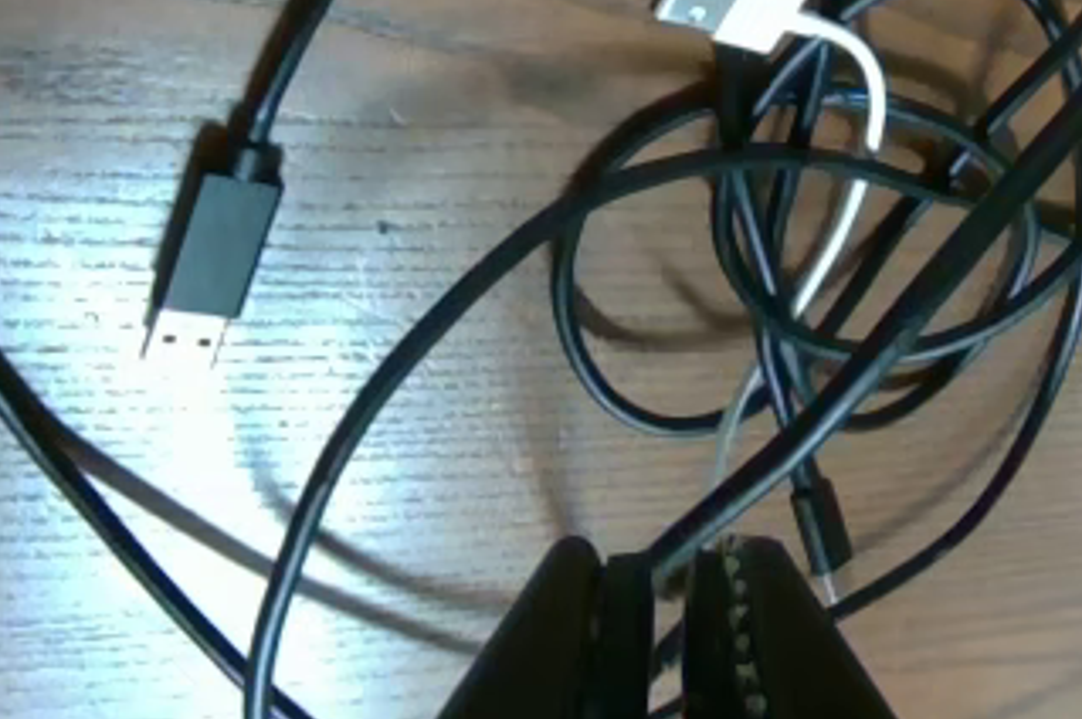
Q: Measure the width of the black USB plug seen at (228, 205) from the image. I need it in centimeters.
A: about 1.4 centimetres
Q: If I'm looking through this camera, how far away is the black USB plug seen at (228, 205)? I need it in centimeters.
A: about 18.7 centimetres
